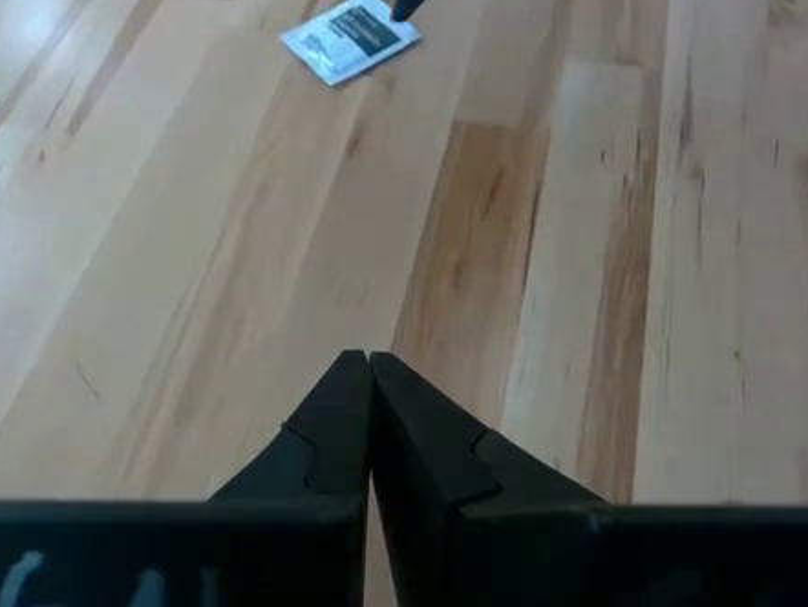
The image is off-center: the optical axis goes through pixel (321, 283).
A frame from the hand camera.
in camera coordinates (x right, y down, z forward), what is the position of the white packet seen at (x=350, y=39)? use m.
=> (0.016, -0.127, 0.305)
